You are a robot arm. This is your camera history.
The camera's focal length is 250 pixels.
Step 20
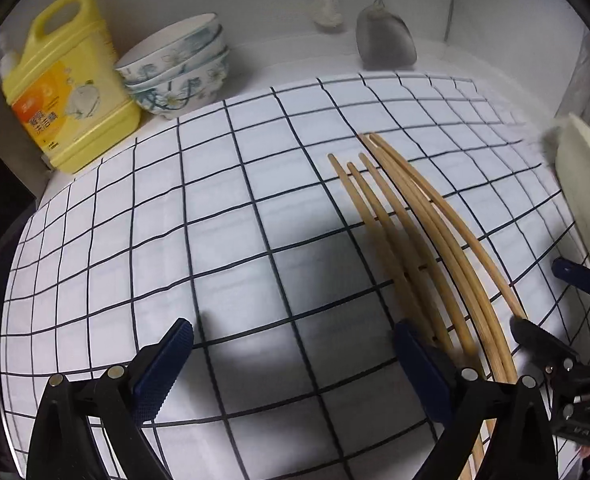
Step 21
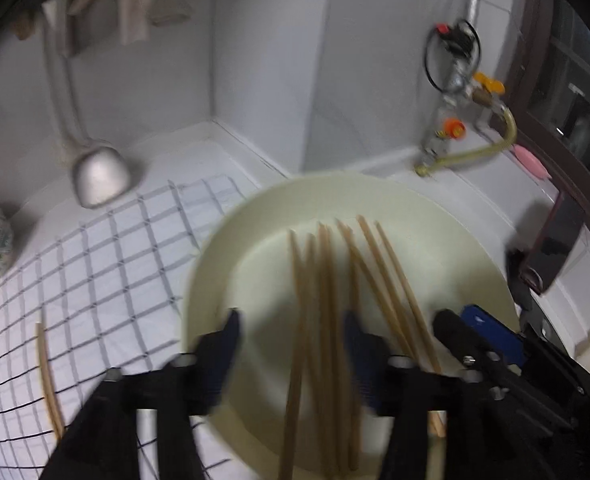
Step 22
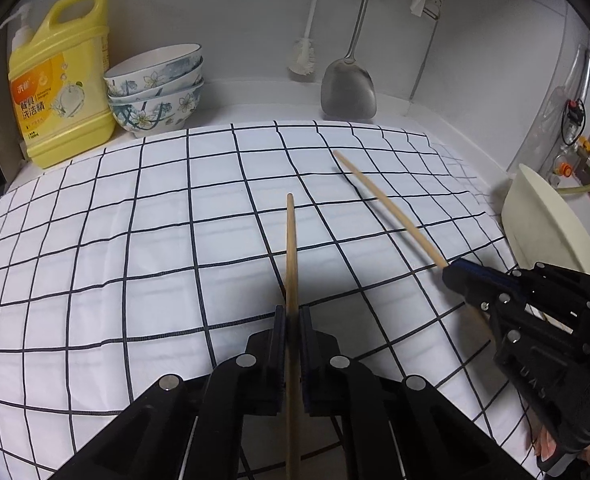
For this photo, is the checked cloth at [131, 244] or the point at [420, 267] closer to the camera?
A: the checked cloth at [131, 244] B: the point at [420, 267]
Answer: A: the checked cloth at [131, 244]
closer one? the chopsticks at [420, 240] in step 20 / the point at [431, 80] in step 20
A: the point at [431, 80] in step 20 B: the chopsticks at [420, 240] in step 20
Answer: B: the chopsticks at [420, 240] in step 20
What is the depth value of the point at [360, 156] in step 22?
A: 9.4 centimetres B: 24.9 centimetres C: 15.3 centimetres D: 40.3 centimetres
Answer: B: 24.9 centimetres
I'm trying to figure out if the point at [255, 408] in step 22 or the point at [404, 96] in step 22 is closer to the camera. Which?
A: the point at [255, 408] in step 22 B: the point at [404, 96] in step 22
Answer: A: the point at [255, 408] in step 22
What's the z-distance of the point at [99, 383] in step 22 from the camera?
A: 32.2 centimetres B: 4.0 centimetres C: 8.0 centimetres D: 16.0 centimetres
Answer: C: 8.0 centimetres
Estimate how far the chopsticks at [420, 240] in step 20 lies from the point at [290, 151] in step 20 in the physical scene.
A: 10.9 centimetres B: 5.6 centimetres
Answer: A: 10.9 centimetres
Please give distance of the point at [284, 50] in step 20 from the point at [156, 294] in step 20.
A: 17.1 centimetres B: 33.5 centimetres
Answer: B: 33.5 centimetres
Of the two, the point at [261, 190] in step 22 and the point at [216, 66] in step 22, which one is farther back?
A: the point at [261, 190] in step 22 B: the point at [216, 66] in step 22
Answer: B: the point at [216, 66] in step 22
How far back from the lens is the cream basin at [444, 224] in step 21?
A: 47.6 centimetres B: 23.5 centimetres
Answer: B: 23.5 centimetres
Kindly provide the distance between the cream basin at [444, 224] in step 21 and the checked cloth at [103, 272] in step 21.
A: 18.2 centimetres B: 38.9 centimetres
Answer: B: 38.9 centimetres
